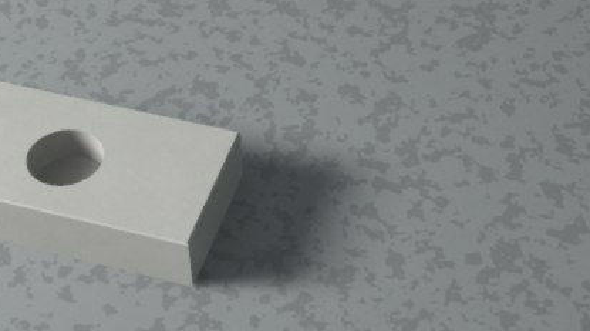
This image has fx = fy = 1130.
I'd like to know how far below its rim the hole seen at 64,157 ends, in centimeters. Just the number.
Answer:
1.0
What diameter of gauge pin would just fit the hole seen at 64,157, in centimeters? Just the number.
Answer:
2.1
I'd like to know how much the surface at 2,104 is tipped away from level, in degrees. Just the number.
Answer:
0
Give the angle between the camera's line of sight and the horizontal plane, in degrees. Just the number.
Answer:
47
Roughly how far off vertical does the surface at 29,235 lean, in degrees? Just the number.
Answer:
0
